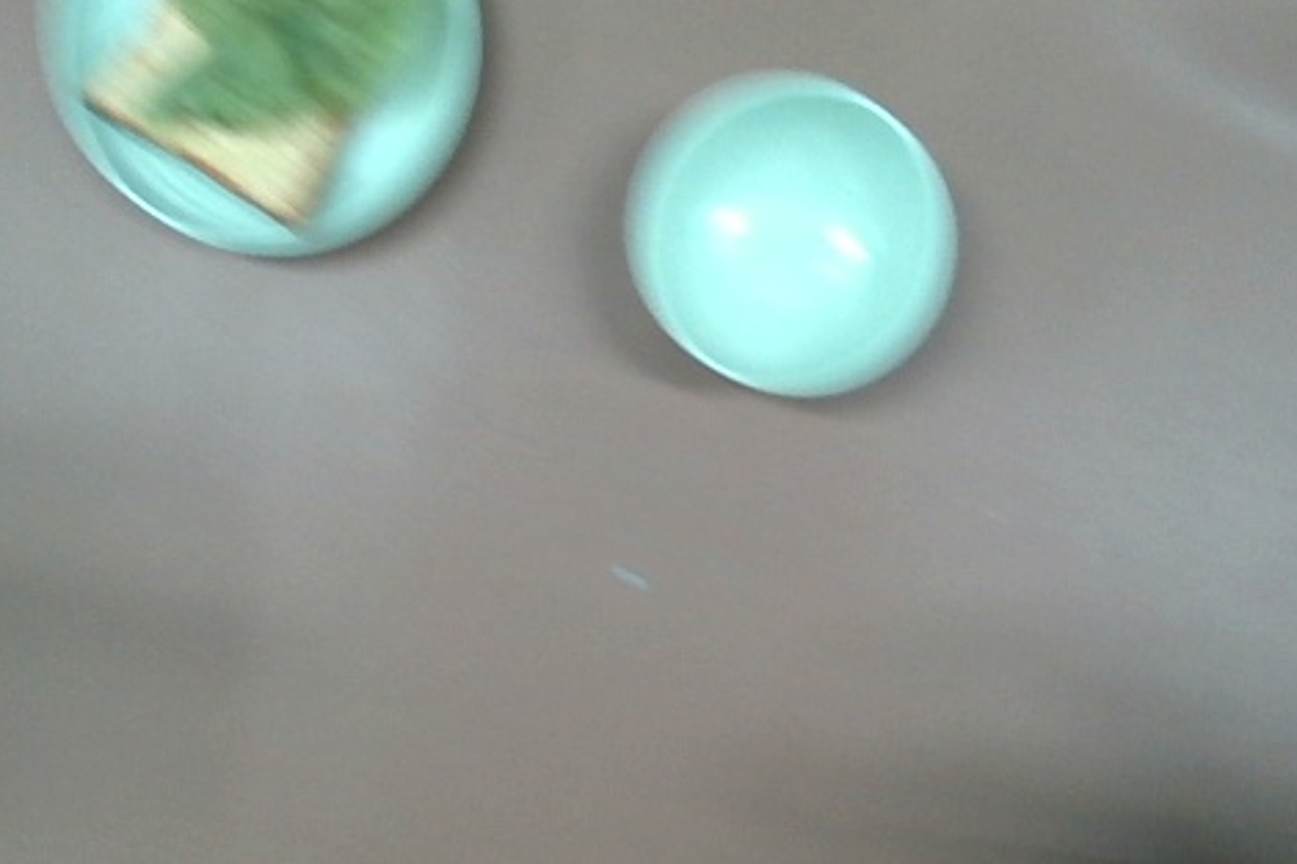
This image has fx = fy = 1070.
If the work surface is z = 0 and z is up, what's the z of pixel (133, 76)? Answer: It's 23 millimeters up.
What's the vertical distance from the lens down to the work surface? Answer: The camera is at 532 millimeters.
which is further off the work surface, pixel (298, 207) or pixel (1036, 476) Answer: It's pixel (298, 207).
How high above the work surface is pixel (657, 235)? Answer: Its height is 31 millimeters.
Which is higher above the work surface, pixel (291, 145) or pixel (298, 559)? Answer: It's pixel (291, 145).
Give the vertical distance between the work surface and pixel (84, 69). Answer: Its height is 15 millimeters.
